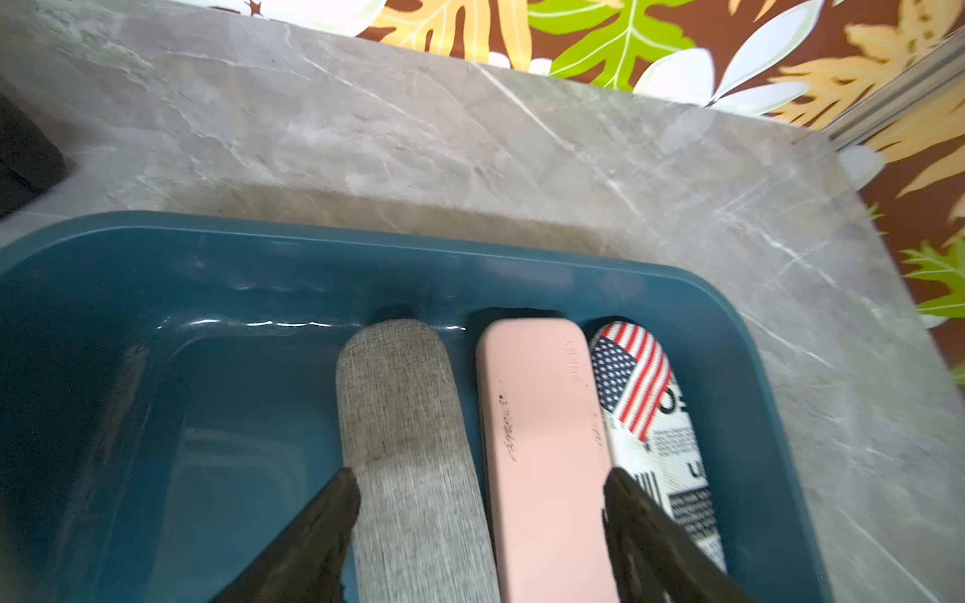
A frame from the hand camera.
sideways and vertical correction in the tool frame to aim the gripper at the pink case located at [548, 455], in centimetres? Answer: Right by 3.7 centimetres; down by 6.4 centimetres.
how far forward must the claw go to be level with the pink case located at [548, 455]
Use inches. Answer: Around 2.5 inches.
